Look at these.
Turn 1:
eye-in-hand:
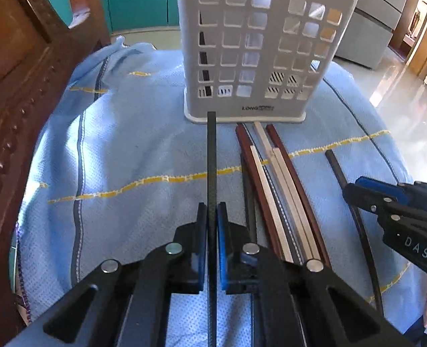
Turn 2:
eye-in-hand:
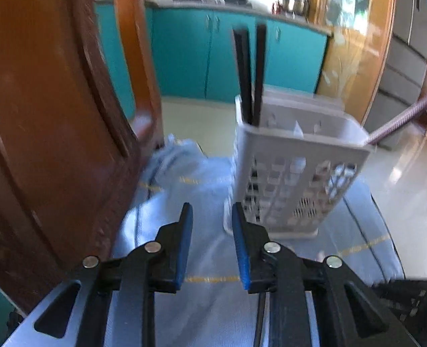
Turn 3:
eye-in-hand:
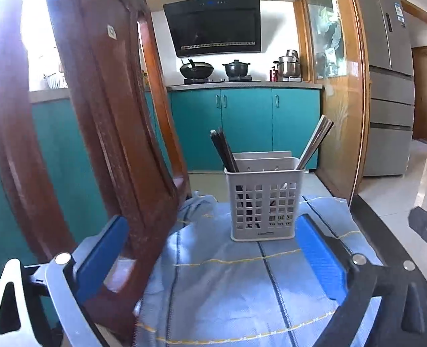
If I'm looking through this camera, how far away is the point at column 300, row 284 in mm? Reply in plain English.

282 millimeters.

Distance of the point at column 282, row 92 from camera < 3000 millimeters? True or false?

True.

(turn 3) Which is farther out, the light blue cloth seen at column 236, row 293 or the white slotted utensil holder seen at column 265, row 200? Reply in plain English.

The white slotted utensil holder is further away.

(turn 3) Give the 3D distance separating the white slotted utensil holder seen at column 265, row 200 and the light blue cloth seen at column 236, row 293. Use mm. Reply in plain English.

My estimate is 173 millimeters.

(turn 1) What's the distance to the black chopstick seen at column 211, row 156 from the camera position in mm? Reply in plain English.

149 millimeters, roughly.

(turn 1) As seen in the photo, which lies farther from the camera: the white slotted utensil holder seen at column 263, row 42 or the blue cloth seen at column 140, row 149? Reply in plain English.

The blue cloth is further.

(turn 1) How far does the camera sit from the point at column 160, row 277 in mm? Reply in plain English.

Estimated at 63 millimeters.

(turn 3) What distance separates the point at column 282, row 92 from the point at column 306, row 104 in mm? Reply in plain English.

About 231 millimeters.

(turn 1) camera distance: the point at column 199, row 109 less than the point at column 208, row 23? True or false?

False.

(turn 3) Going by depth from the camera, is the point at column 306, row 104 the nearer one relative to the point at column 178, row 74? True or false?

True.

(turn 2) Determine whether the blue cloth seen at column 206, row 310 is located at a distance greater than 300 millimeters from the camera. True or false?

False.

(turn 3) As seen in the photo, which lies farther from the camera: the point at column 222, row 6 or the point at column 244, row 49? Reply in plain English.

The point at column 244, row 49 is deeper.

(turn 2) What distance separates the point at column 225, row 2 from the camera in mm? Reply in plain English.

That's 1201 millimeters.

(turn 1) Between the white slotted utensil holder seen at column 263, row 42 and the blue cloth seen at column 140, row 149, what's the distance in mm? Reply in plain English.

It comes to 137 millimeters.

